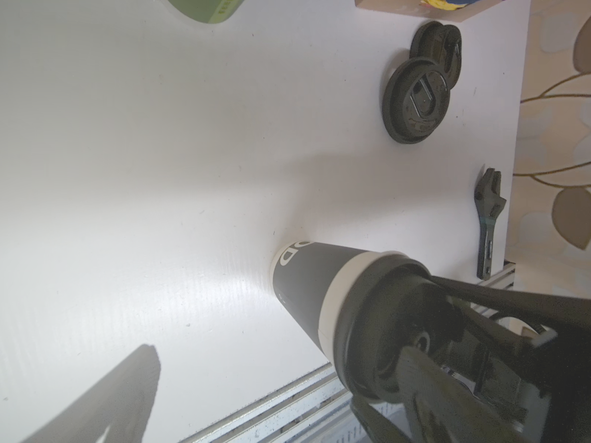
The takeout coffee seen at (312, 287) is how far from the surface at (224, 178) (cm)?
11.2

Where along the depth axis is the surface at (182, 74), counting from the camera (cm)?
18.2

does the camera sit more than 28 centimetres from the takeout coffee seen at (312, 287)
no

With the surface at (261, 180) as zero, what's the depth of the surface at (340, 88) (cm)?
3.6

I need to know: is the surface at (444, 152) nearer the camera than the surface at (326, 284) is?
no

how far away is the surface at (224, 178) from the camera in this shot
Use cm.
20.9

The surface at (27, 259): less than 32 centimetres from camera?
yes

